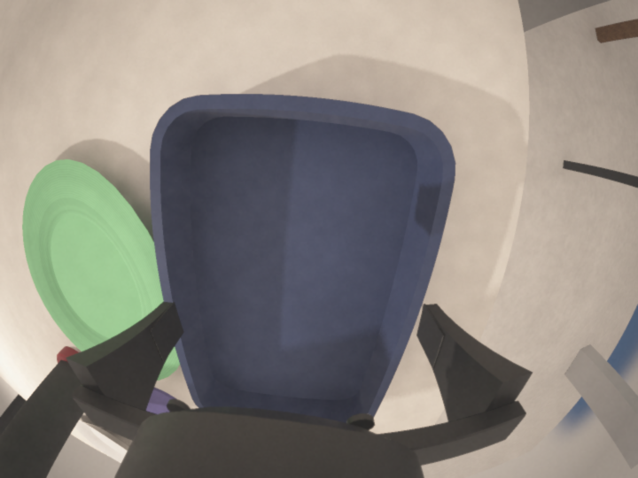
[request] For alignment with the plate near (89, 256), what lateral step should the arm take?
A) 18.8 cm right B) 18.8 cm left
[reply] B)
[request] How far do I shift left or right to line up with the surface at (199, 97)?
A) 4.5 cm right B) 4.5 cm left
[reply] B)
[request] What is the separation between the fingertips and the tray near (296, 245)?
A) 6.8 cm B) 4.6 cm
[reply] A)
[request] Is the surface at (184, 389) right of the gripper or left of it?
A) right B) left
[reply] B)
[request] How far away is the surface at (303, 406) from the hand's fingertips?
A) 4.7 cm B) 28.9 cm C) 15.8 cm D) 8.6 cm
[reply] C)
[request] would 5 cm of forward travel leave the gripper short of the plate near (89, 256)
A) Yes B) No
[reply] A)
